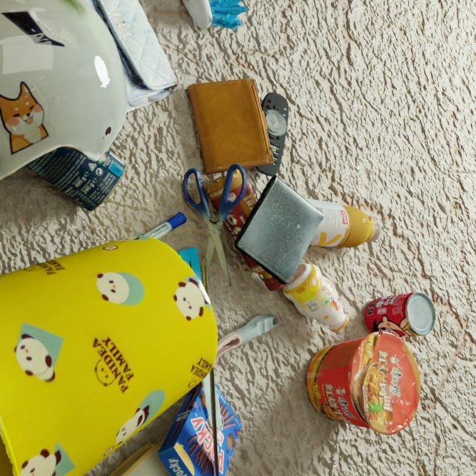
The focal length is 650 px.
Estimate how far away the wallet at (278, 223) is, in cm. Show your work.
Opposite edges: (299, 195), (259, 266)
Physical size ≈ 11.0 cm
Apparent size = sqrt((299 - 259)^2 + (266 - 195)^2) = 81 px
Distance = focal length * physical size / apparent size = 650 * 11.0 / 81 = 88.3 cm
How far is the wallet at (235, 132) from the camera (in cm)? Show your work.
Opposite edges: (225, 80), (243, 167)
Physical size ≈ 12.7 cm
Apparent size = sqrt((243 - 225)^2 + (167 - 80)^2) = 89 px
Distance = focal length * physical size / apparent size = 650 * 12.7 / 89 = 92.8 cm
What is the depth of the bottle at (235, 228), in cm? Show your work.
Opposite edges: (235, 169), (276, 291)
Physical size ≈ 17.9 cm
Apparent size = sqrt((276 - 235)^2 + (291 - 169)^2) = 129 px
Distance = focal length * physical size / apparent size = 650 * 17.9 / 129 = 90.2 cm
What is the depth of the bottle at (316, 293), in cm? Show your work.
Opposite edges: (295, 272), (344, 326)
Physical size ≈ 10.7 cm
Apparent size = sqrt((344 - 295)^2 + (326 - 272)^2) = 73 px
Distance = focal length * physical size / apparent size = 650 * 10.7 / 73 = 95.3 cm
